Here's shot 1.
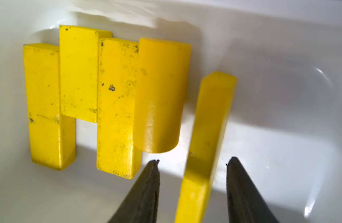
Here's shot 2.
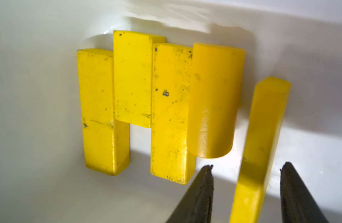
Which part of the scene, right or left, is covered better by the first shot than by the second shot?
right
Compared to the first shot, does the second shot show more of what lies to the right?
no
